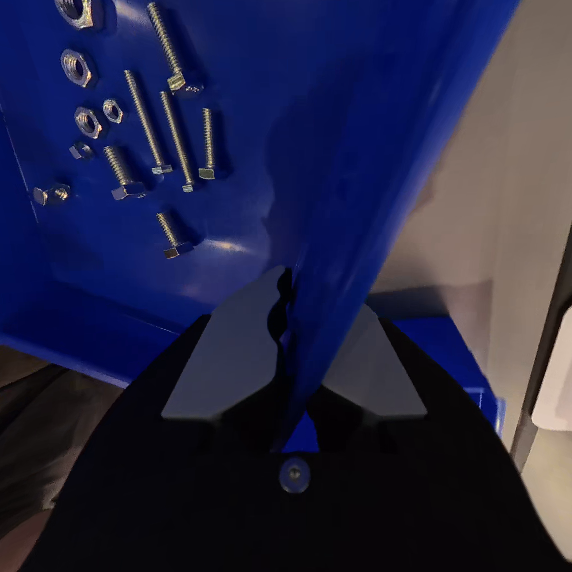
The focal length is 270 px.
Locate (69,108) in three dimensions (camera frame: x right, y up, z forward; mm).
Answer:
(-111, 92, 146)

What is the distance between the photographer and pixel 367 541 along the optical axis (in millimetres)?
42

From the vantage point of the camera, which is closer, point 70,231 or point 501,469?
point 501,469

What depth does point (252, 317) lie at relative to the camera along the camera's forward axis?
9.6 centimetres

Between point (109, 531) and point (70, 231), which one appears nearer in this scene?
point (109, 531)

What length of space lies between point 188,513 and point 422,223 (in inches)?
9.36

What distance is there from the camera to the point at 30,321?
0.676ft

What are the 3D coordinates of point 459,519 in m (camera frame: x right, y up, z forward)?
(0.029, -0.038, 0.043)

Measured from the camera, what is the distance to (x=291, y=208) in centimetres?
14.2

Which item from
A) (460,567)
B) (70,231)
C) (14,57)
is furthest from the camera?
(70,231)

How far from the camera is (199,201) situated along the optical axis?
155 millimetres

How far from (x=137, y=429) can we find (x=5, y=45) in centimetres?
19.5

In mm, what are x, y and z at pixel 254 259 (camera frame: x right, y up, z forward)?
(-18, 16, 165)

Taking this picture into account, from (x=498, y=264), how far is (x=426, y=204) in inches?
3.45

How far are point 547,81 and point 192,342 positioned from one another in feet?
0.80

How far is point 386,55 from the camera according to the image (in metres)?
0.07

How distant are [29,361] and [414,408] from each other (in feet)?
1.97

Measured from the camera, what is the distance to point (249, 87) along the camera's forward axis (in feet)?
0.39

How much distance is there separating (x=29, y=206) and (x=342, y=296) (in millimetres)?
224

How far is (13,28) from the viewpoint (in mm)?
133

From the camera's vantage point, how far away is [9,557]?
1.392 ft

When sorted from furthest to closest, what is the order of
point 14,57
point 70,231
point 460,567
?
point 70,231
point 14,57
point 460,567

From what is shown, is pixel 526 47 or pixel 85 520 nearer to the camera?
pixel 85 520
